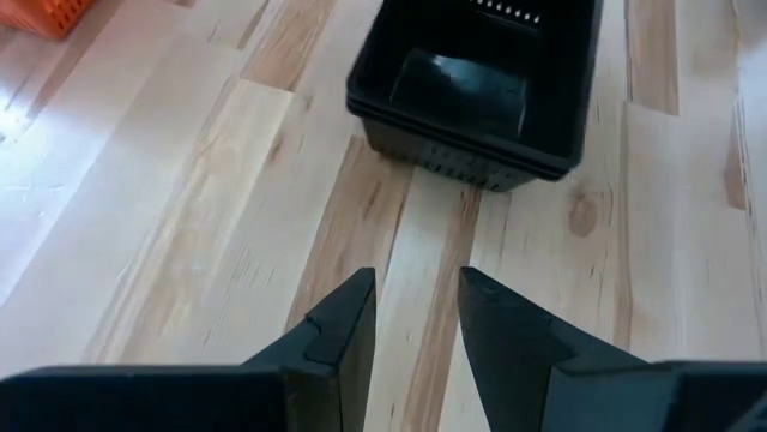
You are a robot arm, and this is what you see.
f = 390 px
### Please give the horizontal and the vertical move that line up the jaws with the black basket at (472, 72).
(a) right by 50 millimeters; up by 60 millimeters
(b) right by 50 millimeters; down by 60 millimeters
(c) left by 50 millimeters; down by 60 millimeters
(d) left by 50 millimeters; up by 60 millimeters
(a) right by 50 millimeters; up by 60 millimeters

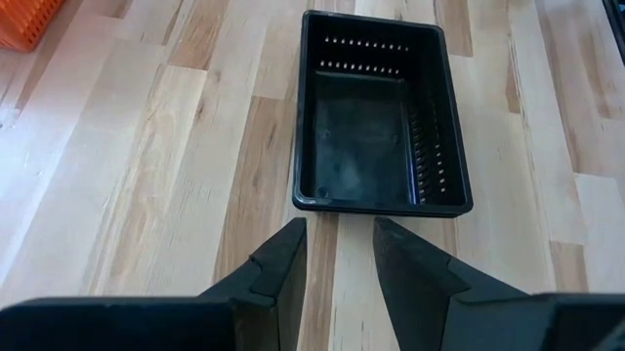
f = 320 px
### Please give the horizontal and the vertical move that line up the jaws with the orange basket at (24, 22).
(a) left by 254 millimeters; down by 88 millimeters
(b) left by 254 millimeters; up by 88 millimeters
(c) right by 254 millimeters; up by 88 millimeters
(d) right by 254 millimeters; down by 88 millimeters
(b) left by 254 millimeters; up by 88 millimeters

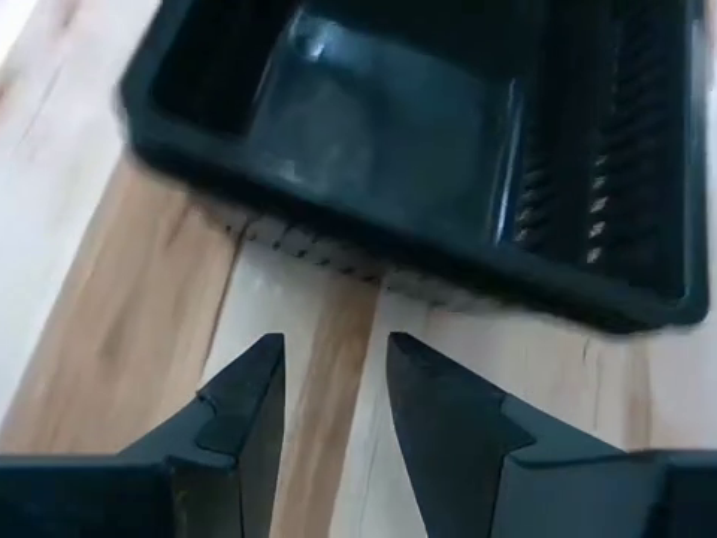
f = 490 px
### Please give the horizontal and the vertical move that line up the jaws with the black basket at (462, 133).
(a) left by 47 millimeters; down by 44 millimeters
(b) left by 47 millimeters; up by 44 millimeters
(c) right by 47 millimeters; down by 44 millimeters
(d) right by 47 millimeters; up by 44 millimeters
(d) right by 47 millimeters; up by 44 millimeters

